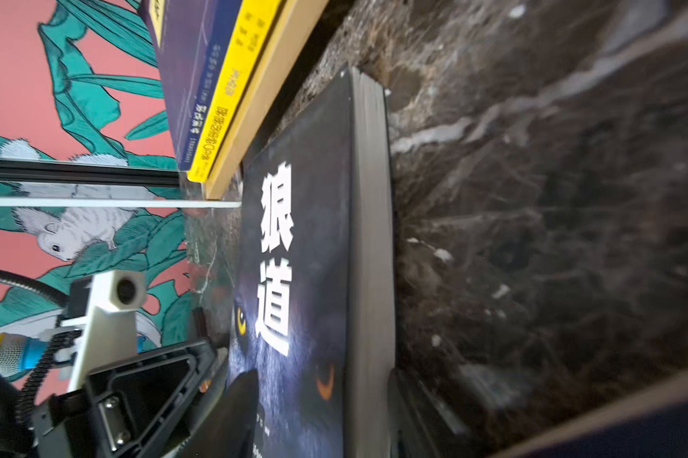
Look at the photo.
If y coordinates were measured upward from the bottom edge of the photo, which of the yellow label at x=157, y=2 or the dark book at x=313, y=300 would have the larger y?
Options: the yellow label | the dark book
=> the yellow label
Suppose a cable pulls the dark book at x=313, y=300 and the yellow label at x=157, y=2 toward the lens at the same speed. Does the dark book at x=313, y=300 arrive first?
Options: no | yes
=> yes
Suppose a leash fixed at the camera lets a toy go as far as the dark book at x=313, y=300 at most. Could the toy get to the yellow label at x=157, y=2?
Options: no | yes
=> no
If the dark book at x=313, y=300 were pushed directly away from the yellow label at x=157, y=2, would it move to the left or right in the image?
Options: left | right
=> right
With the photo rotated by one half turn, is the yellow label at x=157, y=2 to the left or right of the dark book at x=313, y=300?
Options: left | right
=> right
